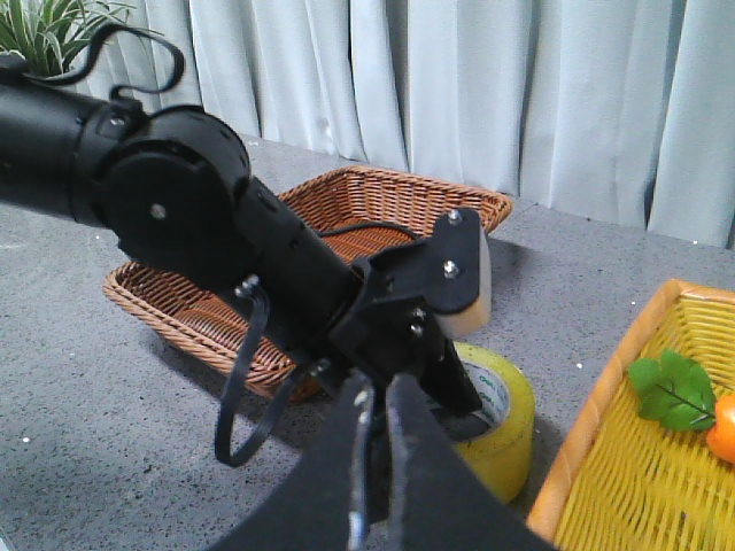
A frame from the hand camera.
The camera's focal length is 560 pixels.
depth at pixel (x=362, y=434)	0.09 metres.
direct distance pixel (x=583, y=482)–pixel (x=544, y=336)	0.20 metres.
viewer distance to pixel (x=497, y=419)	0.35 metres.
